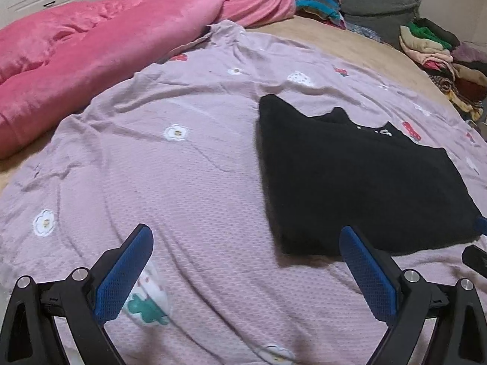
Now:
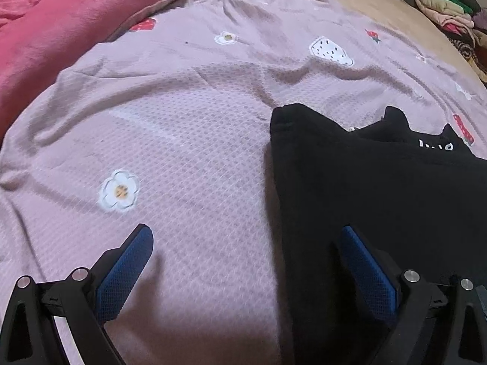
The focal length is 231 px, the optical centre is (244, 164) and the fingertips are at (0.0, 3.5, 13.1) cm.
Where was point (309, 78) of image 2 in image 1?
[284, 92]
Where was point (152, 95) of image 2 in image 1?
[193, 94]
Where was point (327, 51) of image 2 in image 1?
[300, 80]
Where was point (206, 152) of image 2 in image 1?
[225, 120]
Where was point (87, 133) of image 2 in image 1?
[154, 108]
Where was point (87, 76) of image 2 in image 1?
[151, 79]
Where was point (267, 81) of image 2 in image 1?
[258, 90]
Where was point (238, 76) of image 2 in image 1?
[242, 88]
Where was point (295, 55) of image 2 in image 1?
[276, 80]
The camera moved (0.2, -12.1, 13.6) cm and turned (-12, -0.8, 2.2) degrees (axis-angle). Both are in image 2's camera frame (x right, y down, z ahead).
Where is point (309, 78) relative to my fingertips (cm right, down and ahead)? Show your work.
In image 1: (284, 92)
Lens distortion: small
With the camera's turn undone = (284, 92) rotated by (12, 0.8, -2.2) degrees = (287, 32)
Shift in y = 32 - 78 = -46 px
Pixels from centre = 32 - 164 = -132 px
Depth = (focal length · move down - pixels from centre · move ahead) / shift = (231 · (-12.1) - (-132) · 13.6) / (-46) = (-2795.1 - (-1795.2)) / (-46) = -999.9 / (-46) = 21.7 cm
Right of the camera ≈ 6.6 cm
Down from the camera ≈ -8.7 cm
From the fingertips = (right, down, depth) - fingertips = (6.6, -8.7, 21.7) - (0.0, 3.5, 13.1) = (6.6, -12.2, 8.6) cm
Between the fingers? no
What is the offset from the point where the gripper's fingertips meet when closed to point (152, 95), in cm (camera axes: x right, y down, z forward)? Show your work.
In image 1: (193, 94)
Lens distortion: significant, but it mostly cancels in the depth
With the camera's turn undone = (193, 94) rotated by (12, 0.8, -2.2) degrees = (188, 39)
Shift in y = 39 - 95 = -56 px
Pixels from centre = 39 - 164 = -125 px
Depth = (focal length · move down - pixels from centre · move ahead) / shift = (231 · (-12.1) - (-125) · 13.6) / (-56) = (-2795.1 - (-1700)) / (-56) = -1095.1 / (-56) = 19.6 cm
Right of the camera ≈ -8.5 cm
Down from the camera ≈ -6.4 cm
From the fingertips = (right, down, depth) - fingertips = (-8.5, -6.4, 19.6) - (0.0, 3.5, 13.1) = (-8.5, -9.9, 6.5) cm
Between the fingers? no
